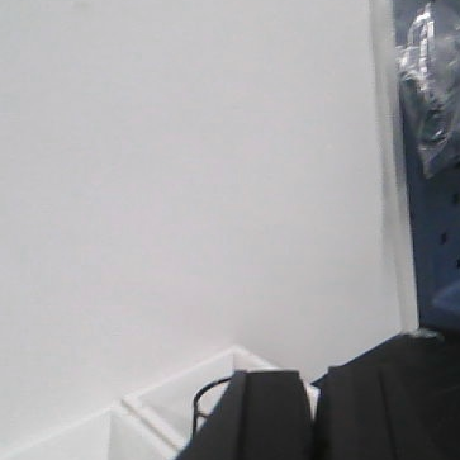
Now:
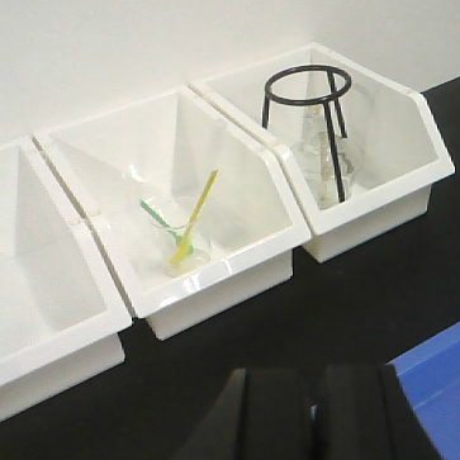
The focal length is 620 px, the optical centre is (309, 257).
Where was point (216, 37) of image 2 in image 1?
[147, 355]
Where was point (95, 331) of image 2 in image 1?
out of view
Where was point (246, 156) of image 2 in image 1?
out of view
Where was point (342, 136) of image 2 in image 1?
hidden
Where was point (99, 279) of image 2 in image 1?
out of view
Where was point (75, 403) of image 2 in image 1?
out of view
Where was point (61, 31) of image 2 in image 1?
[4, 374]
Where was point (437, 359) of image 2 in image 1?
out of view
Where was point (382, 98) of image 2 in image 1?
hidden
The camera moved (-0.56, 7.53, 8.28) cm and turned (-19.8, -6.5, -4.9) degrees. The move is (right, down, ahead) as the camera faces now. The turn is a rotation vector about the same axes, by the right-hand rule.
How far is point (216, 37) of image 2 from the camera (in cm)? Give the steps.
Same point in image 1: (147, 355)
Lens distortion: small
With the camera's turn undone = (147, 355) rotated by (19.8, 6.5, 4.9) degrees = (221, 128)
Shift in y = 128 - 37 = 91 px
Pixels from centre = 128 - 257 = -129 px
Depth = (focal length * move down - pixels from centre * move ahead) / shift = (620 * 7.53 - (-129) * 8.28) / 91 = (4668.6 - (-1068.12)) / 91 = 5736.72 / 91 = 63.0 cm
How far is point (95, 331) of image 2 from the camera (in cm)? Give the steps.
Same point in image 1: out of view, so can't triangulate
Depth by eye ≈ 44.9 cm
